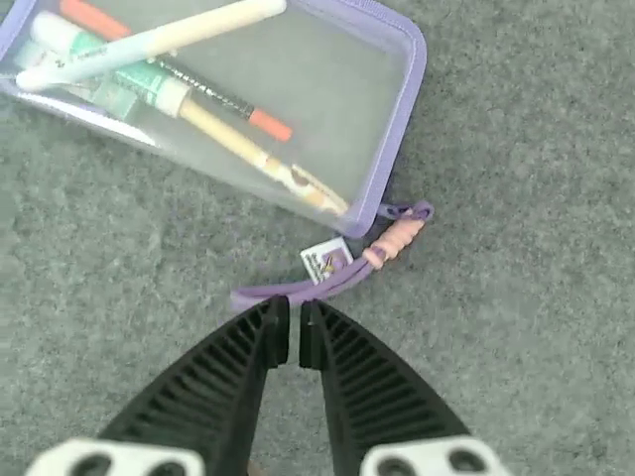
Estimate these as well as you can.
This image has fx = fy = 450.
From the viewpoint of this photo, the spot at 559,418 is 32 centimetres away.
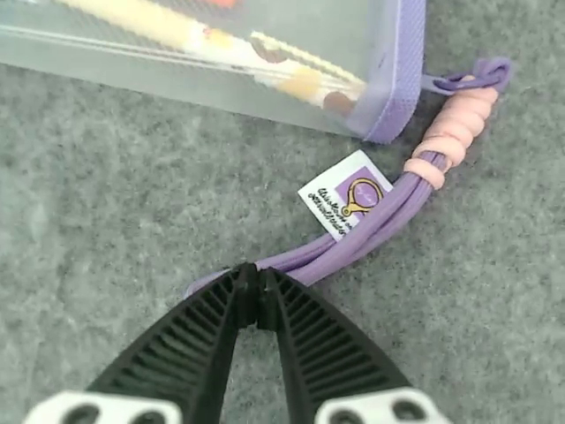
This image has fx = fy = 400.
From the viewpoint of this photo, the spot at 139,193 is 13 centimetres away.
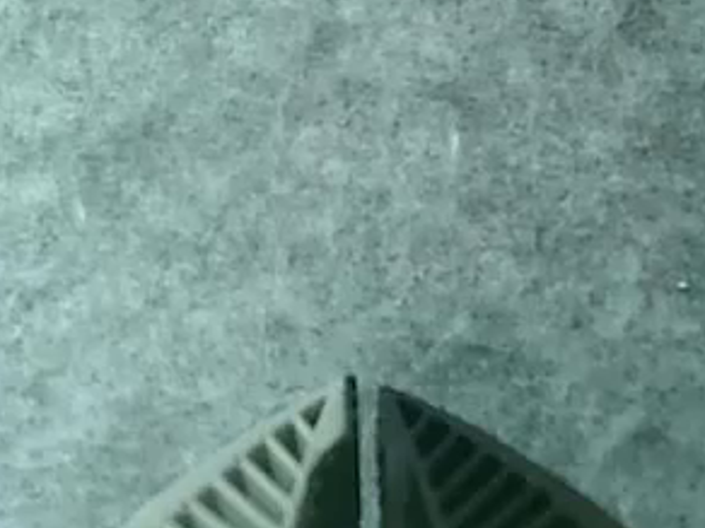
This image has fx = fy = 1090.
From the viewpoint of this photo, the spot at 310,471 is 11 centimetres away.
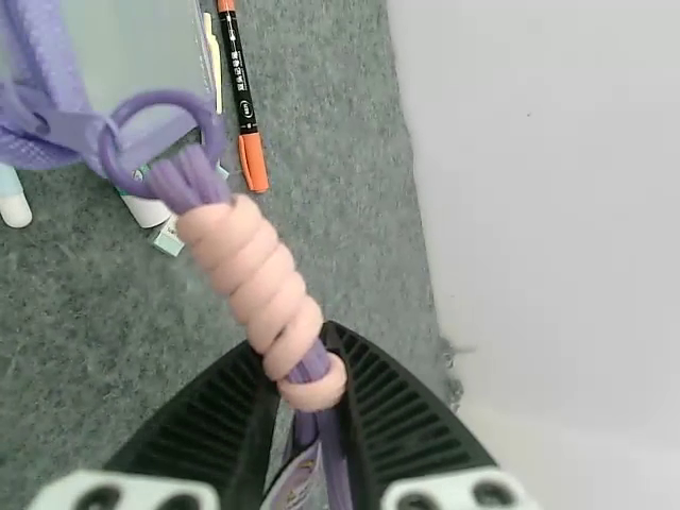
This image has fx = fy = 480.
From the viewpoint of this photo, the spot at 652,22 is 37 centimetres away.
